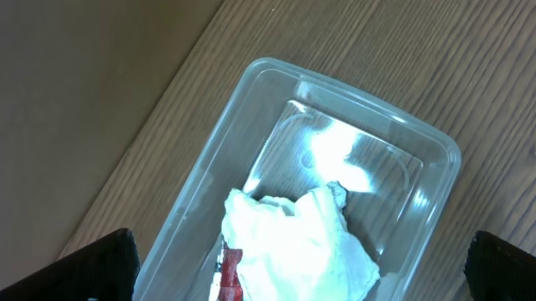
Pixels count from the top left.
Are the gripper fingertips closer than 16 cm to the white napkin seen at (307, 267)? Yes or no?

No

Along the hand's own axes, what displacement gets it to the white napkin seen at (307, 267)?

Right by 0.5 cm; down by 17.9 cm; forward by 15.8 cm

